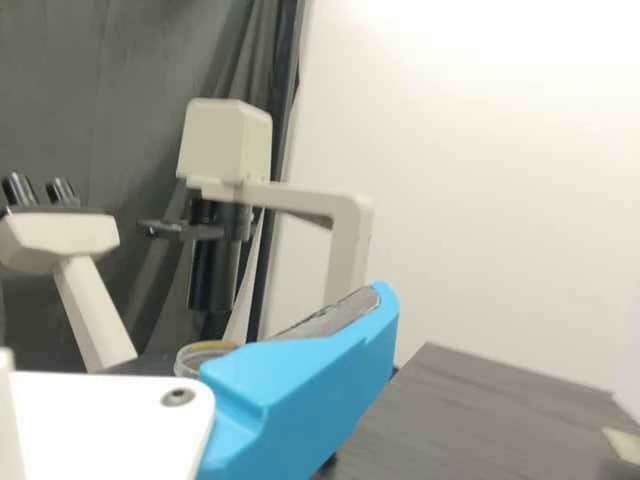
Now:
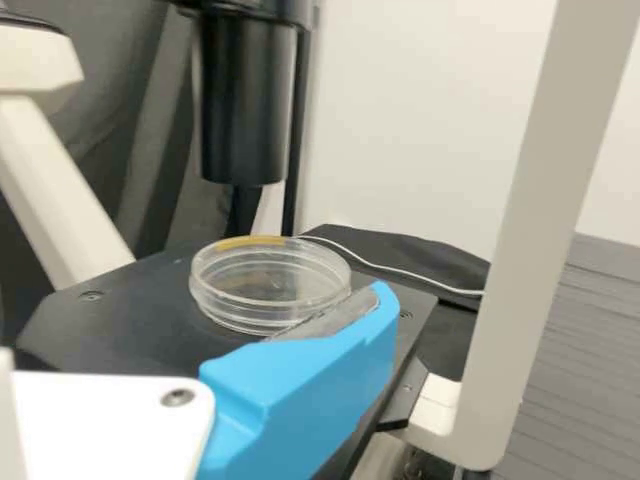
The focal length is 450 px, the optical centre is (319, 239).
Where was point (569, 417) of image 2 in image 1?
[378, 442]
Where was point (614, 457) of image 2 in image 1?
[392, 459]
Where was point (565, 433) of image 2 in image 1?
[371, 448]
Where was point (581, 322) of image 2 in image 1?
[420, 402]
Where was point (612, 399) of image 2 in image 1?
[410, 437]
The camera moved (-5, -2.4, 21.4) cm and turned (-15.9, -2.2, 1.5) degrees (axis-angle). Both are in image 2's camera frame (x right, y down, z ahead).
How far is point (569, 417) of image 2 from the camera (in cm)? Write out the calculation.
Same point in image 1: (378, 442)
Lens distortion: small
Corrected for the turn = (378, 442) rotated by (15.9, 2.2, -1.5) degrees = (394, 304)
Shift in x = 394 - 569 = -175 px
Pixels from centre = 394 - 319 = 75 px
Depth = (focal length × move right - pixels from centre × move ahead) / shift = (450 × (-5) - 75 × 21.4) / (-175) = (-2250 - 1605) / (-175) = -3855 / (-175) = 22.0 cm
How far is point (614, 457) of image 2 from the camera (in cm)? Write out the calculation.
Same point in image 1: (392, 459)
Lens distortion: small
Corrected for the turn = (392, 459) rotated by (15.9, 2.2, -1.5) degrees = (407, 319)
Shift in x = 407 - 614 = -207 px
Pixels from centre = 407 - 319 = 88 px
Depth = (focal length × move right - pixels from centre × move ahead) / shift = (450 × (-5) - 88 × 21.4) / (-207) = (-2250 - 1883.2) / (-207) = -4133.2 / (-207) = 20.0 cm
